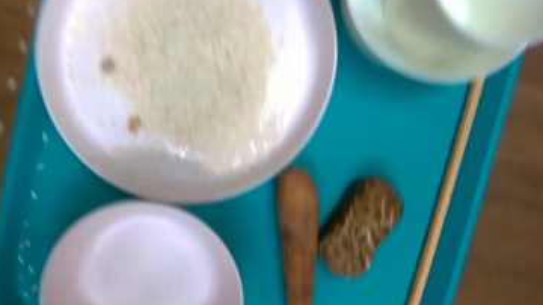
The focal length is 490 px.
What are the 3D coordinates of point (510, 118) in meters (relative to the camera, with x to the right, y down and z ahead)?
(0.157, -0.022, 0.360)

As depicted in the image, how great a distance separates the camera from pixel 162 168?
12.46 inches

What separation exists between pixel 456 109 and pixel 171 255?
0.213 meters

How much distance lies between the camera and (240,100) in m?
0.323

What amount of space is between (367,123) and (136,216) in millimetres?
164

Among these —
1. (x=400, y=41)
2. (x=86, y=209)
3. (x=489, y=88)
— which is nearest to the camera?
(x=400, y=41)

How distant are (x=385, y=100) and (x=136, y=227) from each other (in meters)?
0.185

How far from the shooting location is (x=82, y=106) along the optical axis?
307mm

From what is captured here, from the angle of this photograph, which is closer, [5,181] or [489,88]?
[5,181]

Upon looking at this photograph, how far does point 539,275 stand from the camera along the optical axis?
363mm

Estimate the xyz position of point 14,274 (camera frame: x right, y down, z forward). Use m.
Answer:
(-0.174, 0.082, 0.304)

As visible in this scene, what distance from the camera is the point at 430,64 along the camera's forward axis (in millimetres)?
296

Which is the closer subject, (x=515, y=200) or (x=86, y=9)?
(x=86, y=9)

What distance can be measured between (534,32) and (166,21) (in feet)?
0.662

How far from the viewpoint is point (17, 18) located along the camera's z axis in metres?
0.308

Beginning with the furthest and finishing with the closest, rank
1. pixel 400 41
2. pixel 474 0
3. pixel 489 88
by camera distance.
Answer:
pixel 489 88, pixel 400 41, pixel 474 0

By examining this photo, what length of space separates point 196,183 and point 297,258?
0.264 feet

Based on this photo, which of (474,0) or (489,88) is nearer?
(474,0)

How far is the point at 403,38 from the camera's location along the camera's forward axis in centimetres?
29.0

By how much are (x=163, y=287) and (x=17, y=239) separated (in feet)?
0.342

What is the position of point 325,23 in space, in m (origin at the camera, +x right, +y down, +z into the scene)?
(0.031, -0.078, 0.314)

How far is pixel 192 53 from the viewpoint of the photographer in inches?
12.53

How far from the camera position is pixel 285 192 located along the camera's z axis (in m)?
0.311
